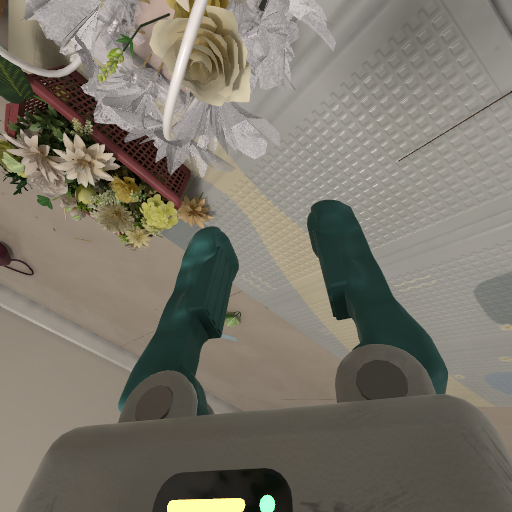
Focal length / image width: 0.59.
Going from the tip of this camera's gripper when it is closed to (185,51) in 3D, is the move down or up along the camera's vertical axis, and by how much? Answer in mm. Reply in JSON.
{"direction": "up", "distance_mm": 114}

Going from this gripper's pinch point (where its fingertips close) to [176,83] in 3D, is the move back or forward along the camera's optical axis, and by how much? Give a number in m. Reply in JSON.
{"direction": "forward", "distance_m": 0.072}

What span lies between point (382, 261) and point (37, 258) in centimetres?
129.2

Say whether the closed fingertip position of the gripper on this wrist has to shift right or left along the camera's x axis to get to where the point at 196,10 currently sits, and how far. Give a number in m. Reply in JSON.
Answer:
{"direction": "left", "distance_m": 0.039}

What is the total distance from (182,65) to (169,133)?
0.07 m

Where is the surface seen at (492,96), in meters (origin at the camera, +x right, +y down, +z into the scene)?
(0.285, -0.192, 0.373)

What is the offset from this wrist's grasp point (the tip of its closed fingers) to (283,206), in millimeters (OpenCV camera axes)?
(49, -91, 490)

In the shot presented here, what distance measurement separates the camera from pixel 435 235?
55.3cm

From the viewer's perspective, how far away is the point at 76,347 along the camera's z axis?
5.944ft

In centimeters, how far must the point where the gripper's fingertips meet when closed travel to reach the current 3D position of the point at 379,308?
5.7

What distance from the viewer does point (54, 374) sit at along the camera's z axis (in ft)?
5.60

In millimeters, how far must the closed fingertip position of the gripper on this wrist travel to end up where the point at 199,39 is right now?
217

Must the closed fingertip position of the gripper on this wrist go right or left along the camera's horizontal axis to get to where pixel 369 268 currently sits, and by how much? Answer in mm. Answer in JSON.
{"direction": "right", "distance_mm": 26}

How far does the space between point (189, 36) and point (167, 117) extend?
5.6cm

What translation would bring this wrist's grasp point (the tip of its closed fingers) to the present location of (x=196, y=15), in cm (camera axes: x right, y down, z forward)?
(-4.0, -12.9, 5.2)

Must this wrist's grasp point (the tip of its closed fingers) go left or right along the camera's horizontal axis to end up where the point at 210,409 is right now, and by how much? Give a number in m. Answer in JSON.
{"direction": "left", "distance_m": 0.018}

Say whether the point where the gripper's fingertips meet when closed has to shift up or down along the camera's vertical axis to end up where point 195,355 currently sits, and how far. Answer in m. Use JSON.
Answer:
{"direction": "down", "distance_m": 0.036}

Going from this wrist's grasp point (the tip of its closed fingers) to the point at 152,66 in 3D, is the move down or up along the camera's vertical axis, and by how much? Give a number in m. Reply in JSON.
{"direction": "up", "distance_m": 0.217}

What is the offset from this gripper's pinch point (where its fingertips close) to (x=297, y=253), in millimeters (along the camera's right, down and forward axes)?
(89, 1, 587)

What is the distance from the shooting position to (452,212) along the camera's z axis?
1.667 ft
